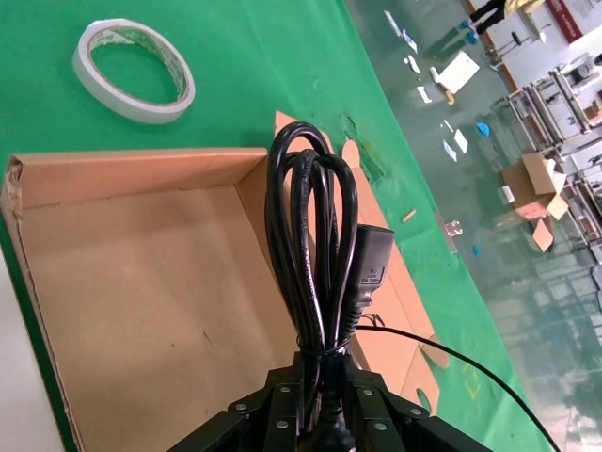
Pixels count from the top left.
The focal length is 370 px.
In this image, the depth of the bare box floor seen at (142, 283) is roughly 0.243 m.
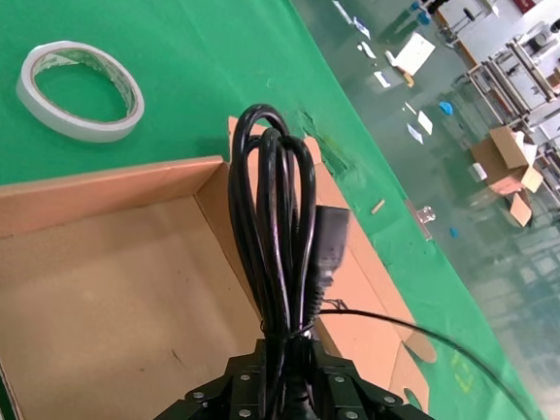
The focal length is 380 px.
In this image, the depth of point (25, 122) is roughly 0.264 m.
